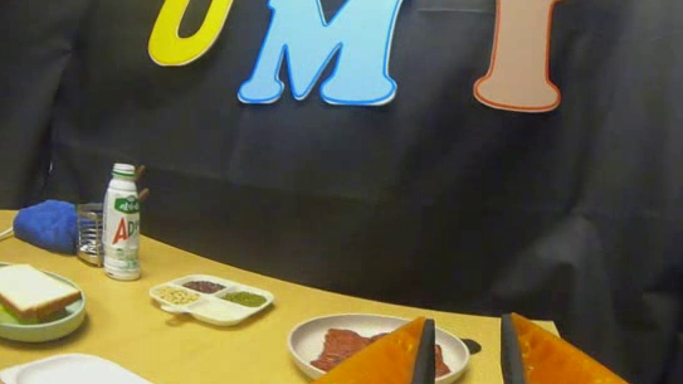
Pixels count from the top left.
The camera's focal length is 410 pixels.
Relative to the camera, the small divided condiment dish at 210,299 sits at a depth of 57.2cm.
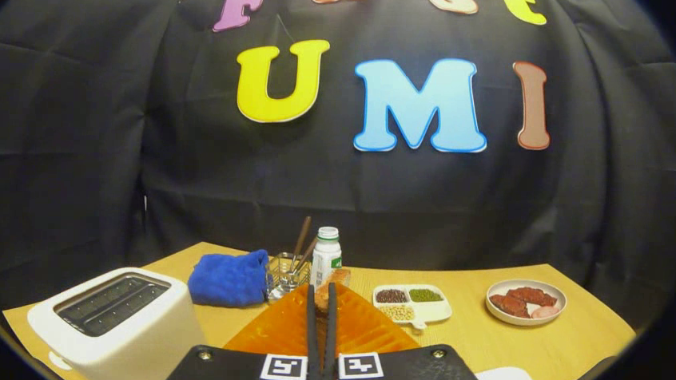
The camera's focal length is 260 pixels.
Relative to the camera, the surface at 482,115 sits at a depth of 60.4cm.
